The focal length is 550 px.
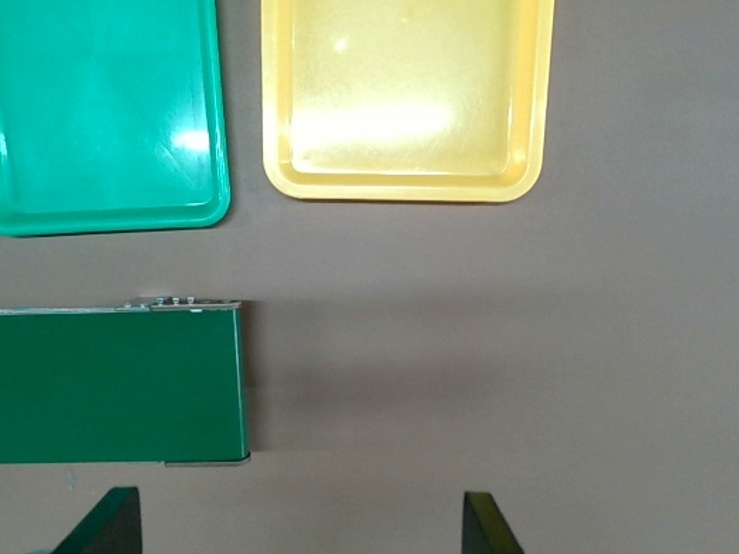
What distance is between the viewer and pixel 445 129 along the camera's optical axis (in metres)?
0.550

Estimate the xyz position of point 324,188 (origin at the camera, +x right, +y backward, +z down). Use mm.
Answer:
(-44, -536, -85)

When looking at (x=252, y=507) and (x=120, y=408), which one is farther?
(x=252, y=507)

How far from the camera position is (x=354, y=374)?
578 millimetres

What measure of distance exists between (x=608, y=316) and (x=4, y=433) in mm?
613

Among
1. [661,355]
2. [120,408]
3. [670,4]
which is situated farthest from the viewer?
[661,355]

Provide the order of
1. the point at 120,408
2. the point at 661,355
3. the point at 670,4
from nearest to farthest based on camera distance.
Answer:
the point at 120,408 < the point at 670,4 < the point at 661,355

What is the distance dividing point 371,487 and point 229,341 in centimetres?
23.6

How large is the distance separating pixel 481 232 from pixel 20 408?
1.575ft

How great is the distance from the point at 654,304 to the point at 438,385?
23.8cm

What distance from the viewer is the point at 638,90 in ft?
1.807

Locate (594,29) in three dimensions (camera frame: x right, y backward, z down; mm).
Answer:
(213, -542, -235)

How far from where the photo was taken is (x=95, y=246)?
55.1 centimetres

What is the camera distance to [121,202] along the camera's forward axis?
0.546 m

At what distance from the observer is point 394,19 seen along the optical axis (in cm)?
53.3

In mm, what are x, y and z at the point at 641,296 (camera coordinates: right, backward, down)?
(280, -578, 20)

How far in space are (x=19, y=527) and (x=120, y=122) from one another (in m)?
0.467

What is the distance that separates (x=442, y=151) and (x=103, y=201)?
0.344 metres

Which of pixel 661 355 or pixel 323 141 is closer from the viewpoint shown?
pixel 323 141

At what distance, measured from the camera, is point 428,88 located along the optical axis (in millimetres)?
544

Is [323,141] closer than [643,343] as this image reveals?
Yes

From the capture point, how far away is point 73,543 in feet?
0.374

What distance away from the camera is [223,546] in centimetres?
60.0
